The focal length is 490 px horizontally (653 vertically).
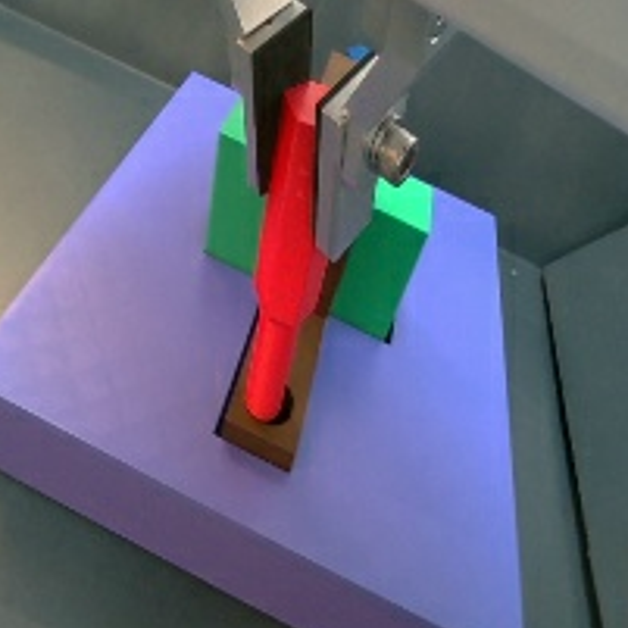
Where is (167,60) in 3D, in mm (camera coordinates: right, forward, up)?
(-131, 420, 169)

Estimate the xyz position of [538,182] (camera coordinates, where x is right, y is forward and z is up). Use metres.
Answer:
(0.185, 0.411, 0.081)

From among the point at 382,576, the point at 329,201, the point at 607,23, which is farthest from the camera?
the point at 382,576

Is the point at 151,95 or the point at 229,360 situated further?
the point at 151,95

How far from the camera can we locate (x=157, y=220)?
0.832 ft

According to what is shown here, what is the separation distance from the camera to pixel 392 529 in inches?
7.85

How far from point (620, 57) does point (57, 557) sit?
9.14 inches

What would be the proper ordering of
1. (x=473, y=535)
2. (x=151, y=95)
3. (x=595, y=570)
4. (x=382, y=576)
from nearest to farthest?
(x=382, y=576) < (x=473, y=535) < (x=595, y=570) < (x=151, y=95)

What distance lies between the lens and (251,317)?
0.24 m

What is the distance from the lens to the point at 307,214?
5.88 inches

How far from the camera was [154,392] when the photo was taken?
0.656 feet

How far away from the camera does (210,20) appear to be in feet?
1.32

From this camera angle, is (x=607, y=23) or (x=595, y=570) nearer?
(x=607, y=23)

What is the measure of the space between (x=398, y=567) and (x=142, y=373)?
119 millimetres

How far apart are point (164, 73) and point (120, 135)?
0.266 ft

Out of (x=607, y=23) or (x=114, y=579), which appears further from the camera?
(x=114, y=579)

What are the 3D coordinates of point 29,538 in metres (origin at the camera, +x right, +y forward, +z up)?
(-0.124, 0.206, -0.074)

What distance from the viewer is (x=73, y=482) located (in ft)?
0.65

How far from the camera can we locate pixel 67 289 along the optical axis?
8.42 inches

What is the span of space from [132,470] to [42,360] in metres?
0.05

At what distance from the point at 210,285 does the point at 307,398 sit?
70 mm

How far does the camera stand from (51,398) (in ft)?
0.61

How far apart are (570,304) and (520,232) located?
66 millimetres
